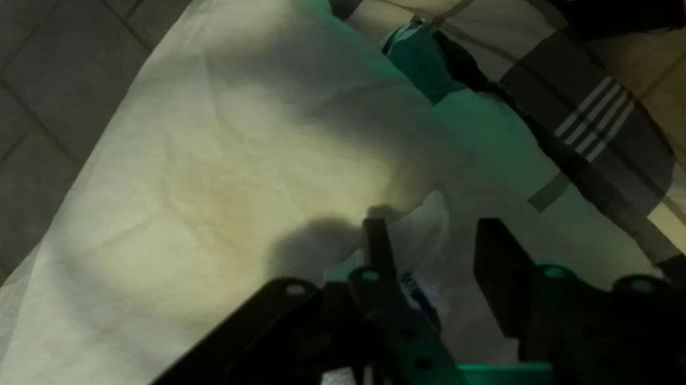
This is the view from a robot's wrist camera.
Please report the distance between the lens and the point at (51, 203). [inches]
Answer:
approx. 49.1 in
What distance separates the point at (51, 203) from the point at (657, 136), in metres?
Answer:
approx. 1.264 m
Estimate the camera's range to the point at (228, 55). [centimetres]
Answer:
approx. 18.7 cm
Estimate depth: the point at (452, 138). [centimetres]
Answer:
approx. 20.0 cm
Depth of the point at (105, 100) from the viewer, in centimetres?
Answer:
approx. 120.8 cm
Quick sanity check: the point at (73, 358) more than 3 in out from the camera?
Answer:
yes
